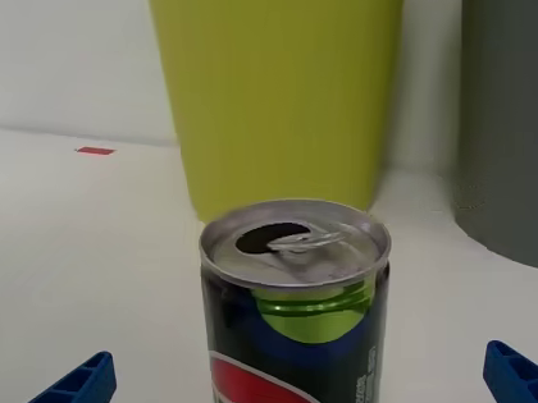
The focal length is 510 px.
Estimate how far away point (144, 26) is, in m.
0.537
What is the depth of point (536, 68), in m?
0.282
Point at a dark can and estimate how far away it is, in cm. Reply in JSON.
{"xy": [295, 383], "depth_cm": 12.7}
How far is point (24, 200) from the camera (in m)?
0.441
